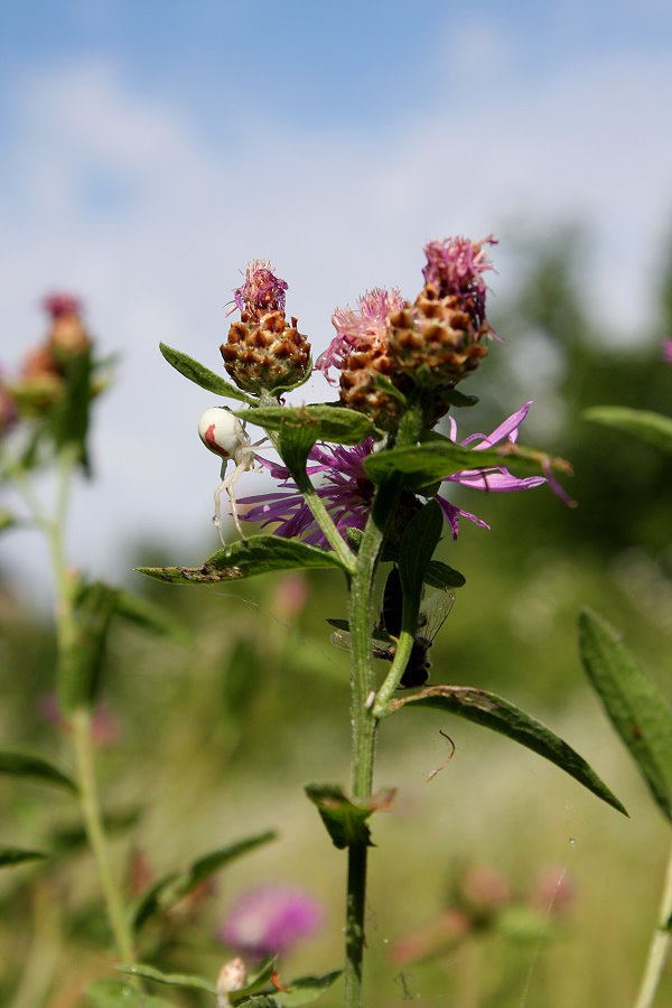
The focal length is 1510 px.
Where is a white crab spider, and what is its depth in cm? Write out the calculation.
Position in the image: (226, 449)
Edges: (222, 407), (225, 544)
Span in pixels = sqrt((225 - 222)^2 + (544 - 407)^2) = 137 px
Real span ≈ 1.9 cm
Distance from the camera = focal length * real span / span in pixels = 1510 * 1.9 / 137 = 20.9 cm
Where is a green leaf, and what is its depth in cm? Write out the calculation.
Position in the image: (511, 728)
Edges: (426, 688), (625, 811)
Span in pixels = sqrt((625 - 426)^2 + (811 - 688)^2) = 234 px
Real span ≈ 2.9 cm
Distance from the camera = focal length * real span / span in pixels = 1510 * 2.9 / 234 = 18.7 cm
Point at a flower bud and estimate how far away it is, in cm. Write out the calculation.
Position in the image: (264, 336)
Edges: (255, 259), (271, 391)
Span in pixels = sqrt((271 - 255)^2 + (391 - 259)^2) = 133 px
Real span ≈ 1.8 cm
Distance from the camera = focal length * real span / span in pixels = 1510 * 1.8 / 133 = 20.4 cm
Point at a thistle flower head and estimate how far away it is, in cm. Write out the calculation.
Position in the image: (360, 490)
Edges: (239, 503), (548, 478)
Span in pixels = sqrt((548 - 239)^2 + (503 - 478)^2) = 310 px
Real span ≈ 4.5 cm
Distance from the camera = focal length * real span / span in pixels = 1510 * 4.5 / 310 = 21.9 cm
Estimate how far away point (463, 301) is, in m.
0.200
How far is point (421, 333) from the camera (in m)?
0.195
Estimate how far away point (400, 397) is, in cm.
19.6
